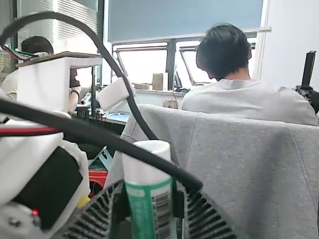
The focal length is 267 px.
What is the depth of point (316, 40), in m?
2.023
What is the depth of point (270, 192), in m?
0.518
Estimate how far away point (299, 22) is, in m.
2.085
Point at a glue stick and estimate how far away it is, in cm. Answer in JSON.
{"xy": [153, 232], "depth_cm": 12.0}
